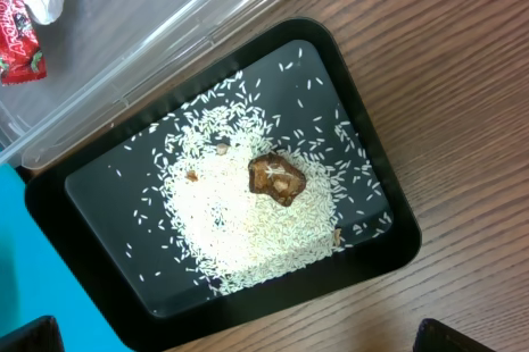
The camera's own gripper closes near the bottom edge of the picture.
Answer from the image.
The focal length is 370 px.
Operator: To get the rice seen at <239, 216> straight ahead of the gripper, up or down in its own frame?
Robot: down
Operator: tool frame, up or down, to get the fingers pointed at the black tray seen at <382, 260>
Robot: down
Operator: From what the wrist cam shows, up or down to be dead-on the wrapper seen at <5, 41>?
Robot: up
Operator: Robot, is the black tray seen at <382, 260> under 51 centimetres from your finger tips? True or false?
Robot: true
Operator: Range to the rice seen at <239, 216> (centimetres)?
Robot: 31.3
